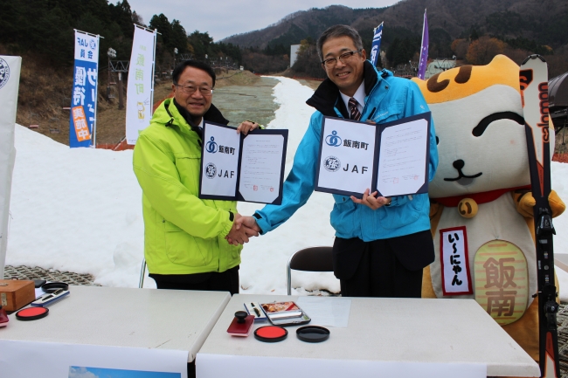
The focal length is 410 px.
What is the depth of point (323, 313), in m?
1.731
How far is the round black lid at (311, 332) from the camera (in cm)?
145.8
